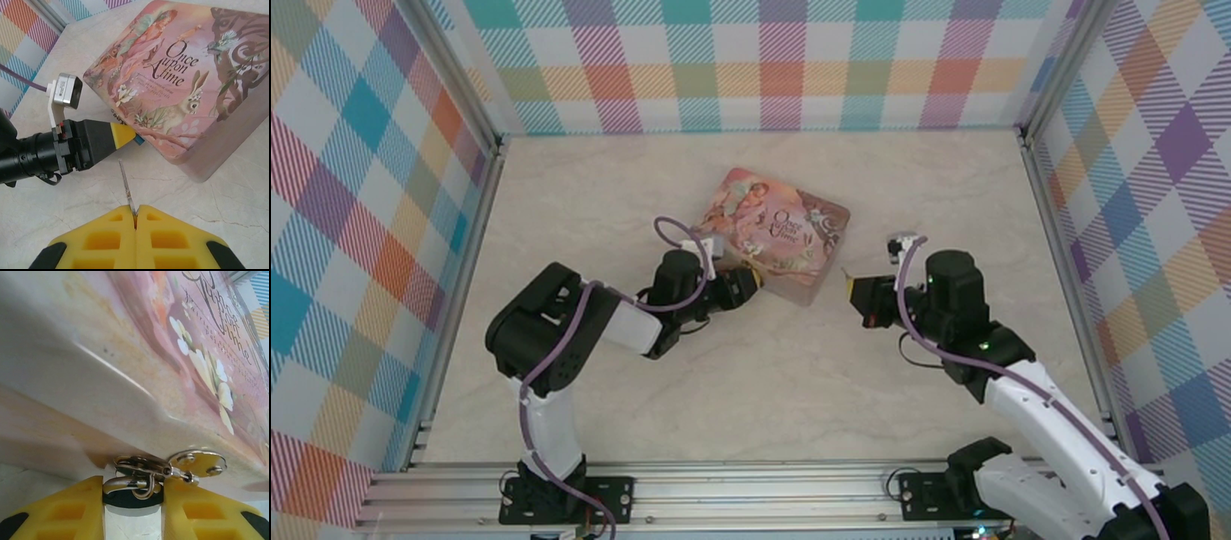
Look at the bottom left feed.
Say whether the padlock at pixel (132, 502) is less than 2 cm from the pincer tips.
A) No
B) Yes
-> B) Yes
